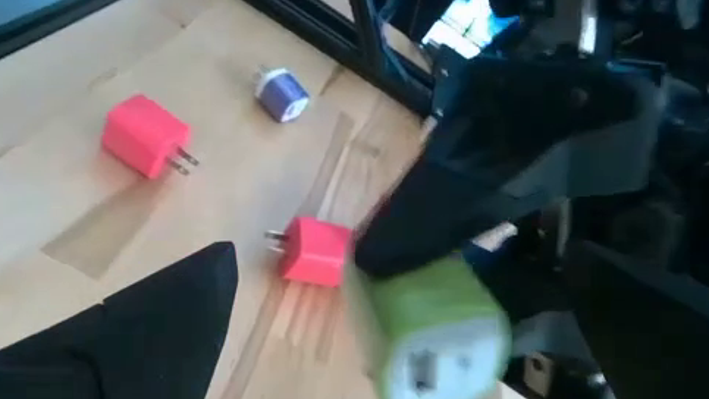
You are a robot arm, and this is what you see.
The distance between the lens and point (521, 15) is 15 centimetres.
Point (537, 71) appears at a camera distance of 13 centimetres.
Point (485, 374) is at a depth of 10 centimetres.
